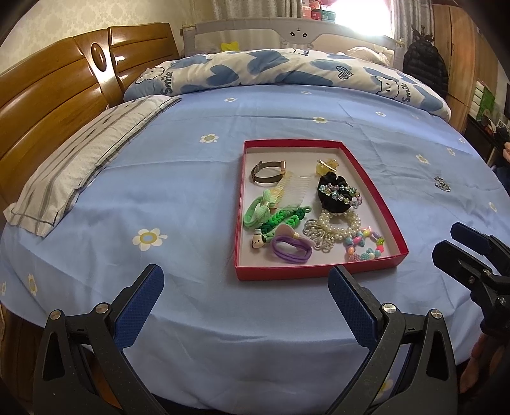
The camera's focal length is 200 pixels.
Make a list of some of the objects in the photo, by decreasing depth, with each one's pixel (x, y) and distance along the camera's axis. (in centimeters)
1. red shallow box: [301, 156]; 37.6 cm
2. yellow hair claw clip: [322, 168]; 31.8 cm
3. brown wristwatch: [275, 179]; 31.1 cm
4. clear plastic hair comb: [290, 192]; 30.3 cm
5. black scrunchie: [331, 205]; 24.5 cm
6. green braided hair tie: [258, 212]; 23.8 cm
7. pearl bracelet: [324, 235]; 23.5 cm
8. green braided hair tie: [263, 235]; 22.6 cm
9. colorful bead bracelet: [350, 243]; 22.0 cm
10. purple hair tie: [299, 243]; 21.2 cm

